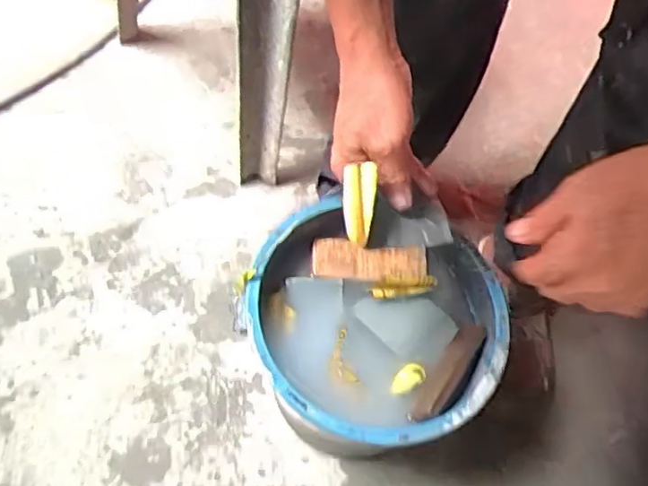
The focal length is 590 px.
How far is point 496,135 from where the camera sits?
3.558 feet

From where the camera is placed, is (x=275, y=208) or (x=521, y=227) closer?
(x=521, y=227)

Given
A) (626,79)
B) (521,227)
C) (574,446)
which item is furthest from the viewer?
(574,446)

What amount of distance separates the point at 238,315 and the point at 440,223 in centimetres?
22.6

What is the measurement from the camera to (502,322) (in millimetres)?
614

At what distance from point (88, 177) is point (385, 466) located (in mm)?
674

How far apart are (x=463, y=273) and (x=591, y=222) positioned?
0.988 ft

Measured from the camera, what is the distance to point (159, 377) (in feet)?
2.647

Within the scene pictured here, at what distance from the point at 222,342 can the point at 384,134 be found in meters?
0.496

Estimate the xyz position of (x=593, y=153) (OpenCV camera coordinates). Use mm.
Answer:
(276, -91, 619)

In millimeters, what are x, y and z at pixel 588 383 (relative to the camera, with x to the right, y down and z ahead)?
(366, 195, 837)

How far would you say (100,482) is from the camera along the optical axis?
29.45 inches

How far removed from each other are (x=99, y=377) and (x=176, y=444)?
14.6 cm

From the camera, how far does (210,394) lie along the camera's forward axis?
0.801 meters

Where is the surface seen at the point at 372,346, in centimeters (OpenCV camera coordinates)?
(5.2, 11.2, 64.2)

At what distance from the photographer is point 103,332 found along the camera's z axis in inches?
33.28

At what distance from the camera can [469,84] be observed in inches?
29.52

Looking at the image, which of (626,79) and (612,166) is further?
(626,79)

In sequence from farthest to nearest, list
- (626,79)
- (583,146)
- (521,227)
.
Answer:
(583,146) → (626,79) → (521,227)

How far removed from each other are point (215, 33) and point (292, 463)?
849 mm

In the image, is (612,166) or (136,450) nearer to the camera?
(612,166)

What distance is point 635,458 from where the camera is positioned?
81.9 centimetres

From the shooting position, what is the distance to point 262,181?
982 mm
